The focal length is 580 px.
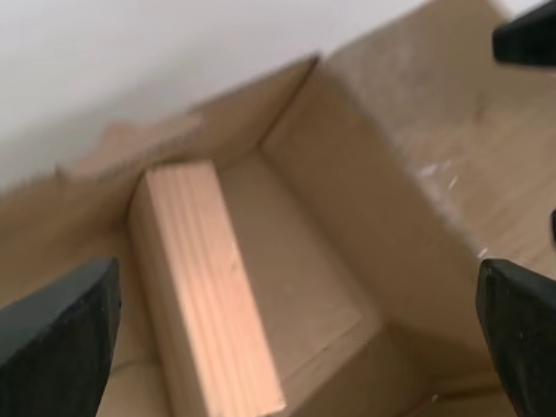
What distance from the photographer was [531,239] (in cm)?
26.9

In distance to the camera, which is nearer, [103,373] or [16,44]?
[103,373]

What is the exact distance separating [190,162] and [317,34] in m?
0.19

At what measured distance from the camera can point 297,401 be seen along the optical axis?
32.1cm

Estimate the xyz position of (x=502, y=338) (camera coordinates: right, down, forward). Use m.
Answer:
(0.037, 0.022, 0.099)

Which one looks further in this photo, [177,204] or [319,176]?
[319,176]

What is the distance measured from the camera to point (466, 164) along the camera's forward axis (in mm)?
274

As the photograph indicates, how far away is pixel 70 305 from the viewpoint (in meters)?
0.08

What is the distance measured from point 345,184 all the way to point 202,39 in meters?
0.16

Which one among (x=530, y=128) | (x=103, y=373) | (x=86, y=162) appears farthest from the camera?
(x=530, y=128)

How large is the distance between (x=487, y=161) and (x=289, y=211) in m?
0.13

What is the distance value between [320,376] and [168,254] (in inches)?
4.95

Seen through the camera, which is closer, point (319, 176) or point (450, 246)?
point (450, 246)

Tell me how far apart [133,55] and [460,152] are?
224 millimetres

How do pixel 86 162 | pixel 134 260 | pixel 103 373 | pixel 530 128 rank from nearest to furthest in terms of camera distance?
pixel 103 373
pixel 86 162
pixel 530 128
pixel 134 260

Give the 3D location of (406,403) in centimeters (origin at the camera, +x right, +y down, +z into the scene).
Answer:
(7.4, 11.4, 34.5)

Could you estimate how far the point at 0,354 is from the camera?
6.5 centimetres

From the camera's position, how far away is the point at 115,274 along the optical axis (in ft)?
0.33

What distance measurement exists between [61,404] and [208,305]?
18.1 centimetres

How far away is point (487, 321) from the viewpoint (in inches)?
4.10

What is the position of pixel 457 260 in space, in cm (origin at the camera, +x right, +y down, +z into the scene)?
(8.6, 2.5, 28.4)

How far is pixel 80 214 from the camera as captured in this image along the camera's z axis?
273mm

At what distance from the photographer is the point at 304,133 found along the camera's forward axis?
0.33 meters
